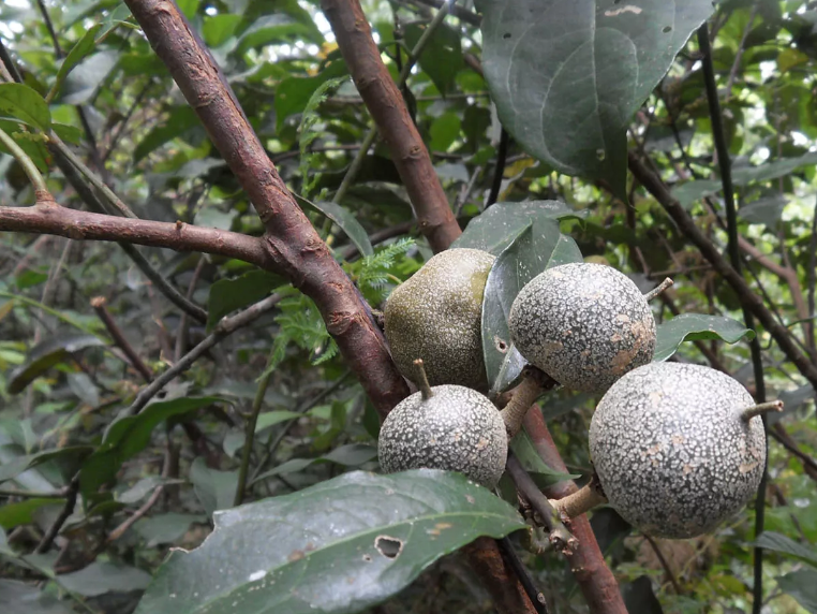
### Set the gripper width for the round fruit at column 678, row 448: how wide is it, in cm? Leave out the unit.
4.9

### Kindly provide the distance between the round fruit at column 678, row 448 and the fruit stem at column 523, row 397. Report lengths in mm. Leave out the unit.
66

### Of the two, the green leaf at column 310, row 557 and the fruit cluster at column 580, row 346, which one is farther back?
fruit cluster

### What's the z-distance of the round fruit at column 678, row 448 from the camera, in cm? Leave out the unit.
22.1

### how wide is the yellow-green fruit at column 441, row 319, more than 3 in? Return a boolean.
False

